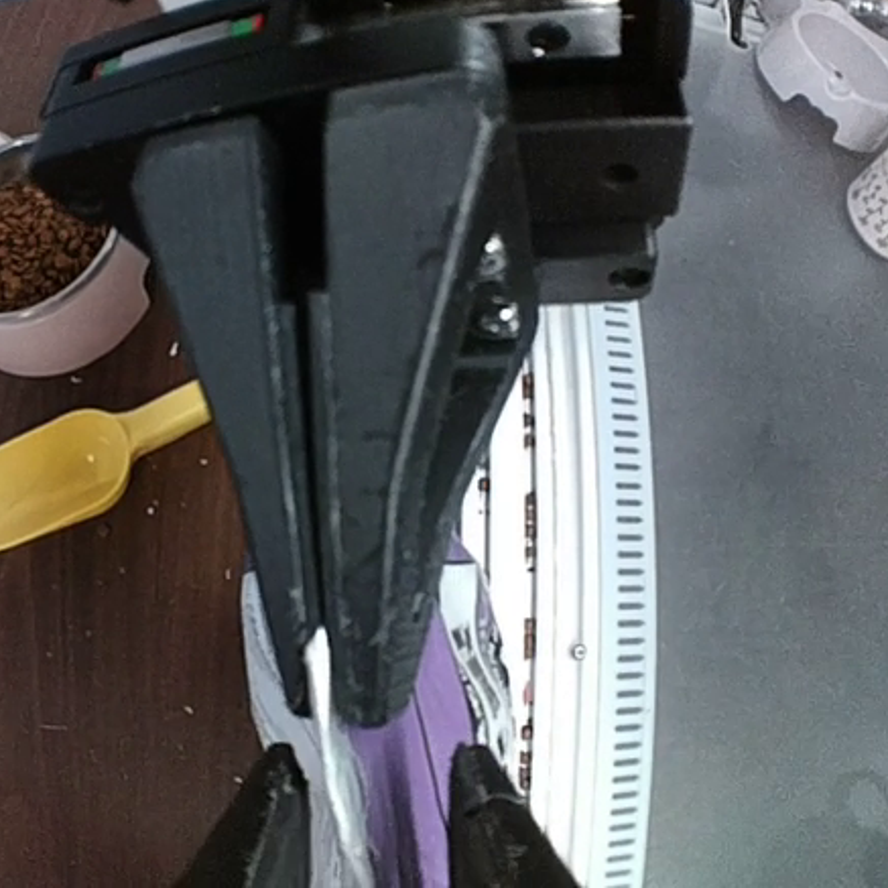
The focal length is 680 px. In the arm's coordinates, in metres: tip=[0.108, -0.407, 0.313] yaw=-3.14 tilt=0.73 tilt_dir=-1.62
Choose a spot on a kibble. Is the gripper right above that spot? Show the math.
Kibble: at (17, 248)
Where the gripper would land: (379, 775)
Offset right in the image ~ -0.211 m
Offset up in the image ~ 0.233 m
Image right, in the arm's axes = (cos(yaw), sin(yaw)) = (cos(-3.14), sin(-3.14)) = (-1.000, -0.002)
Image up, in the arm's axes = (-sin(yaw), cos(yaw)) = (0.002, -1.000)
Move = offset right * image right + offset up * image up = -0.211 * (-1.000, -0.002) + 0.233 * (0.002, -1.000) = (0.211, -0.233) m
Goal = tip + move = (0.108, -0.407) + (0.211, -0.233) = (0.319, -0.640) m
Distance to move = sqrt(0.211**2 + (-0.233)**2) = 0.314 m
Lined up (within 0.02 m)? 0.314 >= 0.02, so no
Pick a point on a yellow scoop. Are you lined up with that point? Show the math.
Yellow scoop: at (53, 476)
Where the gripper would land: (379, 775)
Offset right in the image ~ -0.172 m
Offset up in the image ~ 0.100 m
Image right, in the arm's axes = (cos(yaw), sin(yaw)) = (cos(-3.14), sin(-3.14)) = (-1.000, -0.002)
Image up, in the arm's axes = (-sin(yaw), cos(yaw)) = (0.002, -1.000)
Move = offset right * image right + offset up * image up = -0.172 * (-1.000, -0.002) + 0.100 * (0.002, -1.000) = (0.172, -0.100) m
Goal = tip + move = (0.108, -0.407) + (0.172, -0.100) = (0.280, -0.507) m
Distance to move = sqrt(0.172**2 + (-0.100)**2) = 0.199 m
Lined up (within 0.02 m)? 0.199 >= 0.02, so no
